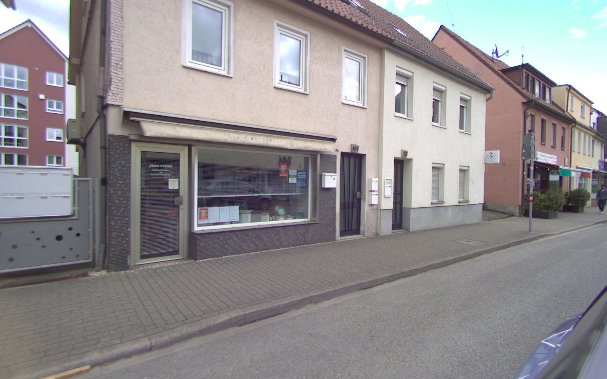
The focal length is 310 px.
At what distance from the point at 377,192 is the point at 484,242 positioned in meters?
2.95

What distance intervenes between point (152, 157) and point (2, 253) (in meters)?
5.31

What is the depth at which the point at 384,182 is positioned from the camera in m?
8.76

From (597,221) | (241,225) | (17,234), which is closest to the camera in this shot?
(17,234)

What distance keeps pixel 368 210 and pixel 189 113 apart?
522 cm

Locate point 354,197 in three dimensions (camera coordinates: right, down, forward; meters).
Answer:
(1.48, 0.30, 8.44)

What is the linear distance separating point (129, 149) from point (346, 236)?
5.31 meters

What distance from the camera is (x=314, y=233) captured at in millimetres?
7384

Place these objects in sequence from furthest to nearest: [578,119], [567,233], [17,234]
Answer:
[578,119], [567,233], [17,234]

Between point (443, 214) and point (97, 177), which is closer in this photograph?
point (97, 177)

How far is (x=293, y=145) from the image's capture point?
6.69 meters

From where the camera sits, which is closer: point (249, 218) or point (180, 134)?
point (180, 134)

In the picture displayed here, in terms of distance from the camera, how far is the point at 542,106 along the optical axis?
16.8 meters

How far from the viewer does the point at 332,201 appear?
771cm

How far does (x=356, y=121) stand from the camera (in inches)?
323

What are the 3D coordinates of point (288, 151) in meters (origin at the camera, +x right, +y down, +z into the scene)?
(-0.24, -0.76, 7.23)

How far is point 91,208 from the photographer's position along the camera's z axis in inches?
196

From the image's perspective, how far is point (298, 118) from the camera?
278 inches

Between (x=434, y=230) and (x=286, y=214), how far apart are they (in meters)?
5.22

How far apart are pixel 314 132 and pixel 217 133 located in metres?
2.22

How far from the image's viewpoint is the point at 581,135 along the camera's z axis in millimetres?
22442

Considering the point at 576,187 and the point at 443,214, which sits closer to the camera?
the point at 443,214

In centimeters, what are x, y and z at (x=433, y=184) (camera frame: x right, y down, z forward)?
(455, -5, 1064)
